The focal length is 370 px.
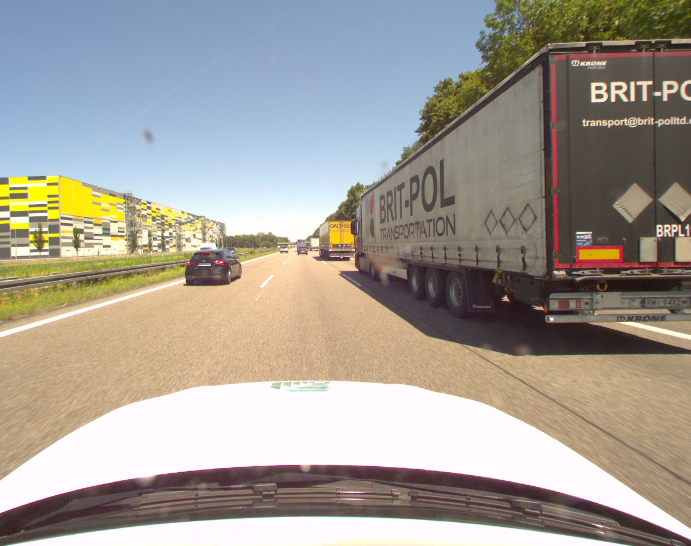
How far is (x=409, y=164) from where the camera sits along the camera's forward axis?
1035 centimetres

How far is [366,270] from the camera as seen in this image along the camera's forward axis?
17.6 meters

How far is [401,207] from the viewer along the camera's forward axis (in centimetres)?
1126

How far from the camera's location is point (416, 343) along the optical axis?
592 centimetres

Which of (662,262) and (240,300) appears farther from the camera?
(240,300)

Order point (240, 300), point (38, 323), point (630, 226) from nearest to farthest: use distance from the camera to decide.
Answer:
point (630, 226) < point (38, 323) < point (240, 300)

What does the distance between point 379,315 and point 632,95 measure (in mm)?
5422

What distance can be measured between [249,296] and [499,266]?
7148 millimetres

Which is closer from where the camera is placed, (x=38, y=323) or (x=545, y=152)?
(x=545, y=152)

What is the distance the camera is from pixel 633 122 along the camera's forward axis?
12.5 ft

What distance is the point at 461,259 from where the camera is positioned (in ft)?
24.6

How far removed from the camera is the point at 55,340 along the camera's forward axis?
5.61 metres

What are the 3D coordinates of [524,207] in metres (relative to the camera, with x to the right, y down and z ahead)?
(2.43, -0.92, 5.41)

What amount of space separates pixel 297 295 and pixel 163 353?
6.30 metres

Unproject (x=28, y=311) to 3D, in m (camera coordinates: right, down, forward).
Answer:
(-7.52, 0.94, 7.81)

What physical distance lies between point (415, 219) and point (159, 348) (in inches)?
276

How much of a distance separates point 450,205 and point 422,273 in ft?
8.61

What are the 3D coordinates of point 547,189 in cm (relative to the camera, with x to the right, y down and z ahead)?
(251, -106, 494)

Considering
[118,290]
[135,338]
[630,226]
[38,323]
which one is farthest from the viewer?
[118,290]

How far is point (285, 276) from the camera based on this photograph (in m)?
18.4

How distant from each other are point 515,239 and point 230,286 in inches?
425

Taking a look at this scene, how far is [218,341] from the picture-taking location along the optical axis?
5807mm

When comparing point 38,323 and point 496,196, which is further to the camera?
point 38,323
